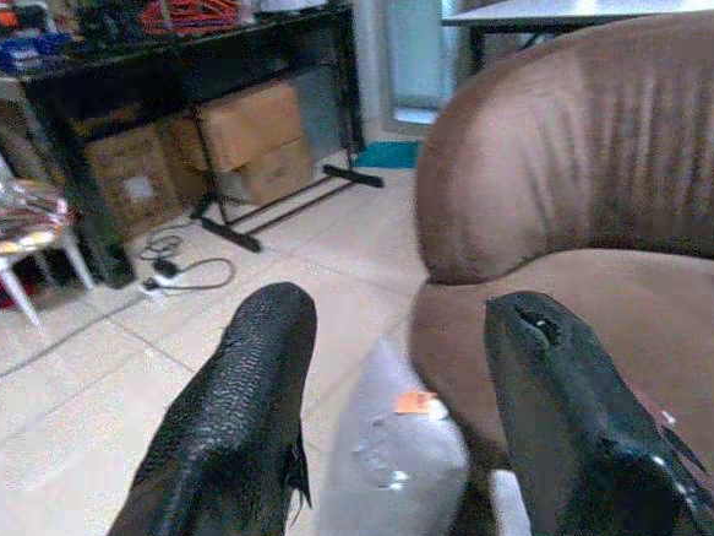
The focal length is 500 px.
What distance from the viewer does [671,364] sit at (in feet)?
2.049

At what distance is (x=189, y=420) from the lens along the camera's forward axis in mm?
62

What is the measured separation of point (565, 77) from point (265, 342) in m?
0.939

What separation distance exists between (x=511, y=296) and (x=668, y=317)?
745 mm

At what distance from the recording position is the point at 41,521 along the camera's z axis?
101.7 cm

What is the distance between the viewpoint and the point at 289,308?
0.284ft

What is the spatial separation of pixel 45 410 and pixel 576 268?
4.324 ft

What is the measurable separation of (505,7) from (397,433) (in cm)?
114.2

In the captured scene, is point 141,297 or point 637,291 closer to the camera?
point 637,291

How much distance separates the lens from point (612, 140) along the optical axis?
2.814ft

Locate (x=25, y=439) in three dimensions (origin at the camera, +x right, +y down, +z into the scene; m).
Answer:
(-0.811, 0.419, 1.217)

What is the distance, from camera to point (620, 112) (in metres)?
0.850

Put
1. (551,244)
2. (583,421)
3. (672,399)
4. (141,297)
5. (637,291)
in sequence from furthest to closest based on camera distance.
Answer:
1. (141,297)
2. (551,244)
3. (637,291)
4. (672,399)
5. (583,421)

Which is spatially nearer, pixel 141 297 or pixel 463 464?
pixel 463 464

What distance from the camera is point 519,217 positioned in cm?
85.9

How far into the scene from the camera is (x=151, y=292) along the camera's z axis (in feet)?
5.446

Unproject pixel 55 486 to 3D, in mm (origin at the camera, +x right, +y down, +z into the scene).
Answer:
(-659, 477, 1088)

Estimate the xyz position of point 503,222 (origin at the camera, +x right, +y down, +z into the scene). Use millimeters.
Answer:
(249, -76, 839)

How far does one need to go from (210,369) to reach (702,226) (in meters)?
0.983

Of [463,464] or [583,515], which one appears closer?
[583,515]

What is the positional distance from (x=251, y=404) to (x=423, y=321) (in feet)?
2.532

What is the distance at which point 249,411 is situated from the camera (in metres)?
0.063

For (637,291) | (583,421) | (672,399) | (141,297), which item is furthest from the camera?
(141,297)
